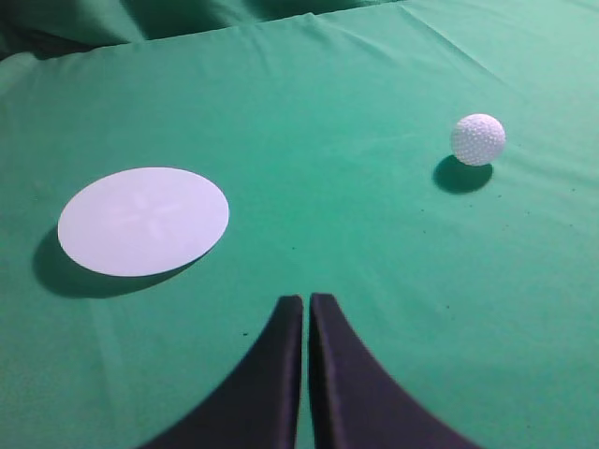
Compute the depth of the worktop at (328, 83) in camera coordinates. About 0.503 metres from the camera.
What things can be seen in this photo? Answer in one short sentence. A white disc, a dimpled white ball and two dark gripper fingers are in view over a green cloth.
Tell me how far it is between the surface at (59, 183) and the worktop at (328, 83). I'd say 0.284 metres.
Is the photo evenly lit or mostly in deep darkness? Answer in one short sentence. The photo is evenly lit, with soft shadows.
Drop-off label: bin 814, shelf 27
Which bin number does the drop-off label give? Bin 814
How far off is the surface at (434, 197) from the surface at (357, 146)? Around 0.091 metres.
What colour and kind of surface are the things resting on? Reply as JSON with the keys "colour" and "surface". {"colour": "green", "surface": "cloth"}
